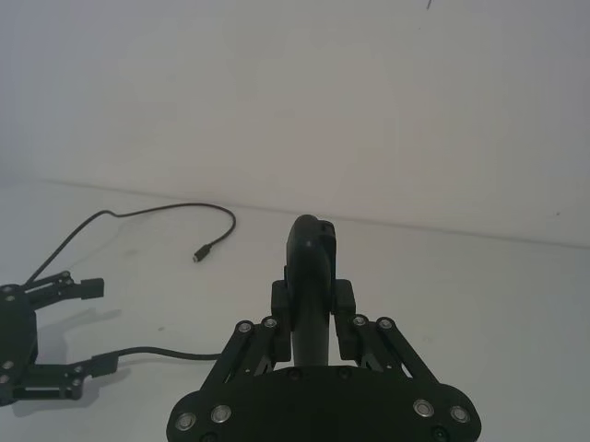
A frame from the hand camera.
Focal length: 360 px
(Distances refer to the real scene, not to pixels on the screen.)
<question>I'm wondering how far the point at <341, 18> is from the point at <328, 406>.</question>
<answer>506 millimeters</answer>
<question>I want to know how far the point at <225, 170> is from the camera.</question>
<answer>644 millimeters</answer>
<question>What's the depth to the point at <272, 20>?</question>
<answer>507 millimeters</answer>
